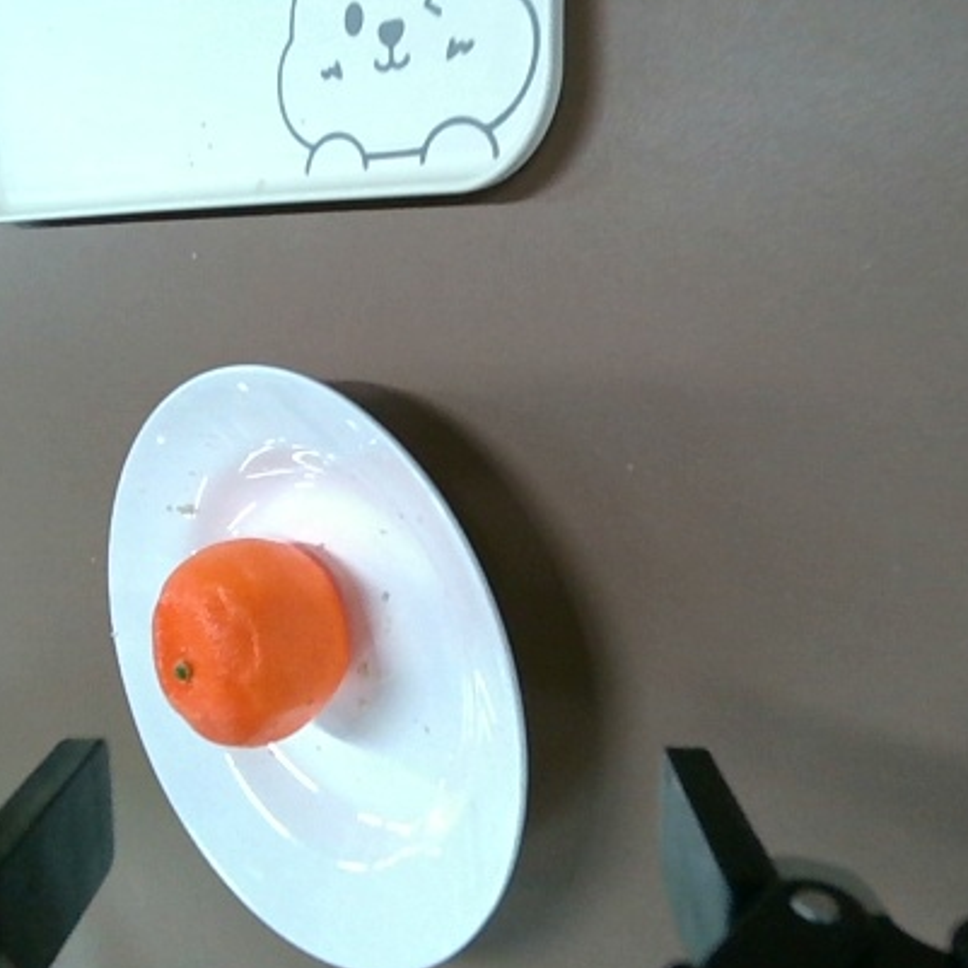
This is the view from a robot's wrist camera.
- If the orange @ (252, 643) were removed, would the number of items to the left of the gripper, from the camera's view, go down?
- yes
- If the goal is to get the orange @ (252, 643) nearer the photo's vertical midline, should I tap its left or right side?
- left
